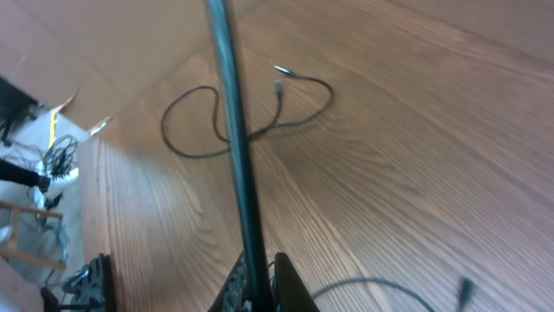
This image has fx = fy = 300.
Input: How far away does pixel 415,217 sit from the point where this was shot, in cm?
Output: Looks like 38.7 centimeters.
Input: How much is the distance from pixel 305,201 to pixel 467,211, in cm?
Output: approx 20.8 centimeters
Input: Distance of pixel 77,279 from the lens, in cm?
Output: 52.0 centimeters, roughly.
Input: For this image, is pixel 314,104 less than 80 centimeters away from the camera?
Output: Yes
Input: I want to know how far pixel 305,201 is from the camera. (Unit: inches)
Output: 18.1 inches or so.
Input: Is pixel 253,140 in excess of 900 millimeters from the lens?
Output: No
